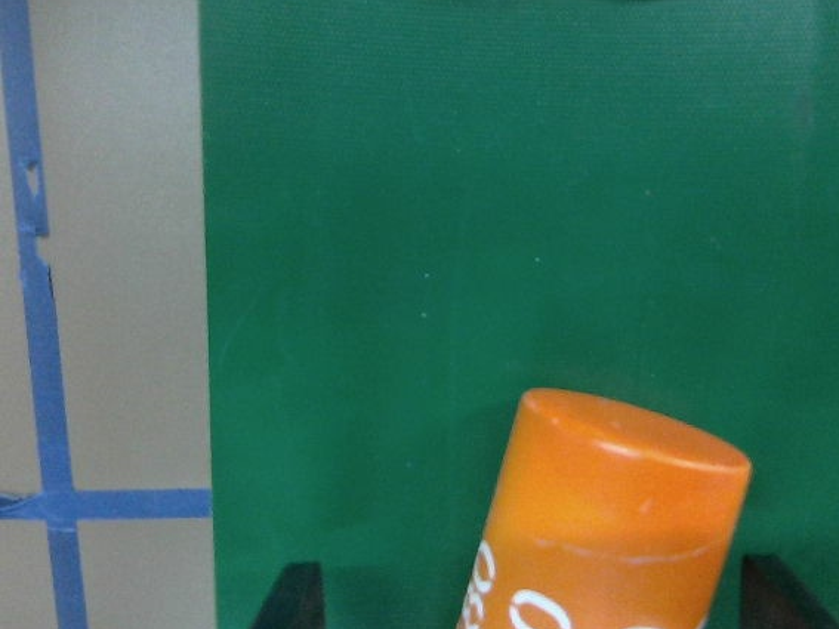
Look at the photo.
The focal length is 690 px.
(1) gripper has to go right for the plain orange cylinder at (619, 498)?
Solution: yes
